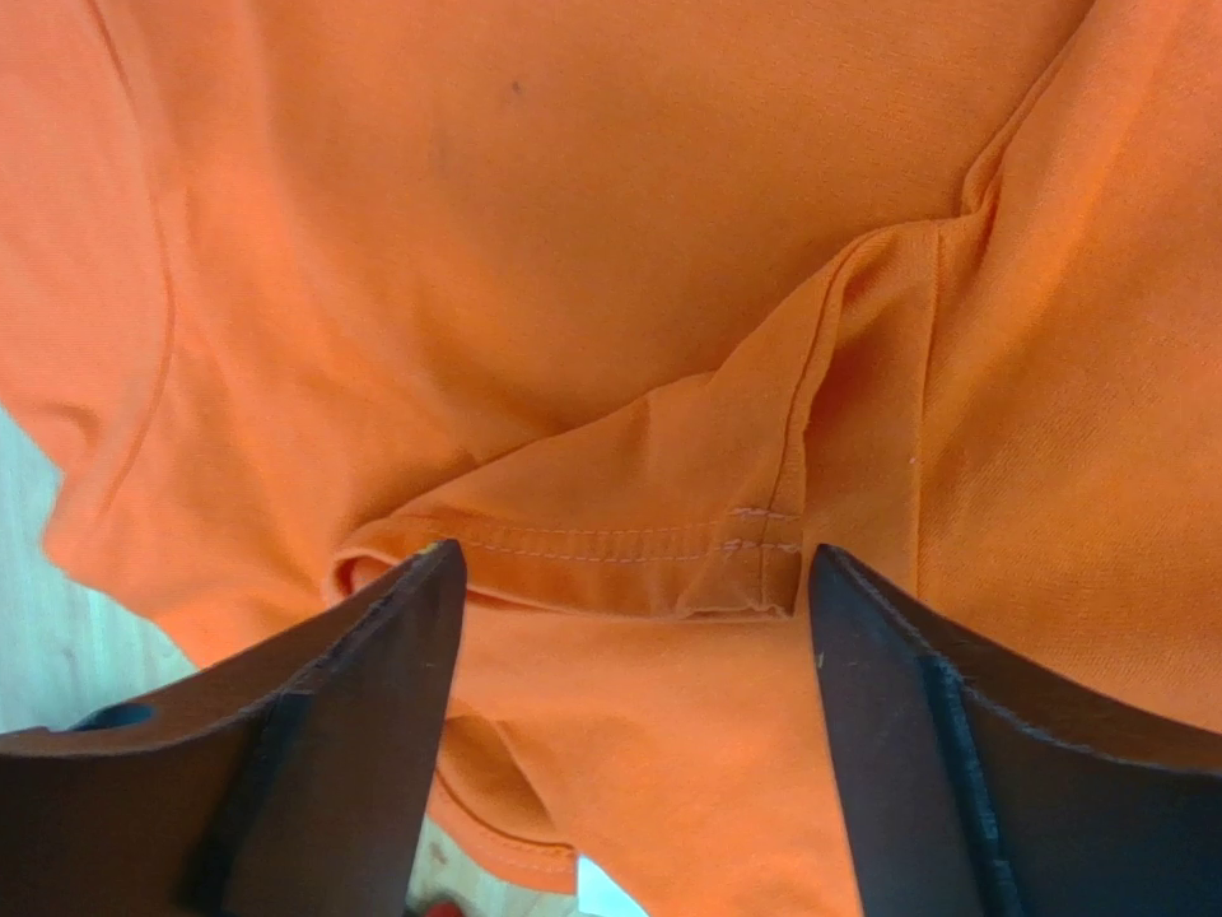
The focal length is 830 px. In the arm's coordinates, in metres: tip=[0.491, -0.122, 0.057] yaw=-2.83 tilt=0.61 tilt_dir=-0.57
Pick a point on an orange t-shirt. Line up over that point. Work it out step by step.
Orange t-shirt: at (649, 291)
Going straight down, the gripper lands at: (678, 525)
Offset right in the picture ≈ -0.016 m
Offset up in the picture ≈ 0.042 m
Picture right, in the arm's axes = (cos(yaw), sin(yaw)) = (cos(-2.83), sin(-2.83)) = (-0.952, -0.307)
Picture up, in the arm's axes = (-sin(yaw), cos(yaw)) = (0.307, -0.952)
Move = offset right * picture right + offset up * picture up = -0.016 * (-0.952, -0.307) + 0.042 * (0.307, -0.952) = (0.028, -0.035) m
New position = tip + move = (0.491, -0.122) + (0.028, -0.035) = (0.519, -0.157) m
Length of the move = sqrt(0.028^2 + (-0.035)^2) = 0.045 m
Lined up already (within 0.02 m)? 0.045 >= 0.02, so no
